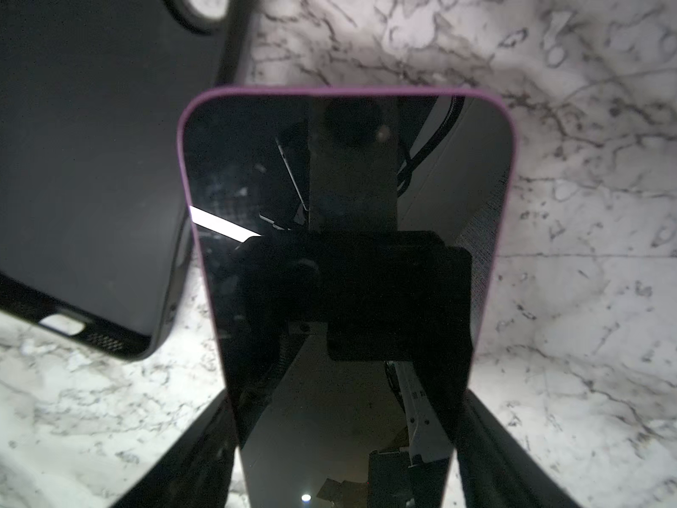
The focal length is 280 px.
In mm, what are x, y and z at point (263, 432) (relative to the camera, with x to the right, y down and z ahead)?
(-23, 53, 93)

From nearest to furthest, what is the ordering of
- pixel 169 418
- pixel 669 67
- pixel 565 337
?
pixel 669 67
pixel 565 337
pixel 169 418

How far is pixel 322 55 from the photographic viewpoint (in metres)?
0.078

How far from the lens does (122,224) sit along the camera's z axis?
0.099 meters

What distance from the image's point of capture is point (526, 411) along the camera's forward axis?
0.113 meters

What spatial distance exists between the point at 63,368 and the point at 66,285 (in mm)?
40

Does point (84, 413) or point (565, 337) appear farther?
point (84, 413)

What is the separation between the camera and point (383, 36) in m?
0.075

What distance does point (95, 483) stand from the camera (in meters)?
0.148

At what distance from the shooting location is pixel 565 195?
85mm

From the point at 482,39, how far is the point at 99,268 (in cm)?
14.2

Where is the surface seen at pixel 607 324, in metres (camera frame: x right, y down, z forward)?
(0.095, 0.023, 0.098)

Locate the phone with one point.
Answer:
(345,197)

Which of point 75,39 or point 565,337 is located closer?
point 75,39

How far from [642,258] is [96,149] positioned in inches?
7.01

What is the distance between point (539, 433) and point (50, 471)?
228mm

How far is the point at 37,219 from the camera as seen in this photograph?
10.1 cm

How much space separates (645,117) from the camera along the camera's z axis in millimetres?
76
